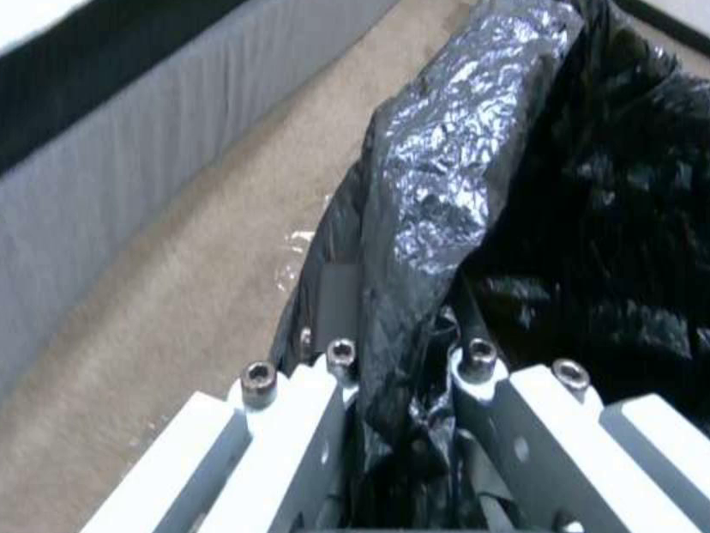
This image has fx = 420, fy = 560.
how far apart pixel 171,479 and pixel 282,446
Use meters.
Measured point to point, pixel 171,479 and pixel 282,446 are 0.019 meters apart.
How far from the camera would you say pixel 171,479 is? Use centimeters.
Pixel 171,479 is at a depth of 7.0 centimeters.
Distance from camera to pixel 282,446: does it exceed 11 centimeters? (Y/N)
N
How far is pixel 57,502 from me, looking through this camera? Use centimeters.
From where the picture was taken, pixel 57,502 is about 39.7 centimeters away.
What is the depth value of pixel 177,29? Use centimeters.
From where the picture was taken, pixel 177,29 is about 47.9 centimeters away.
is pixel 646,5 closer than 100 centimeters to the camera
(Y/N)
N
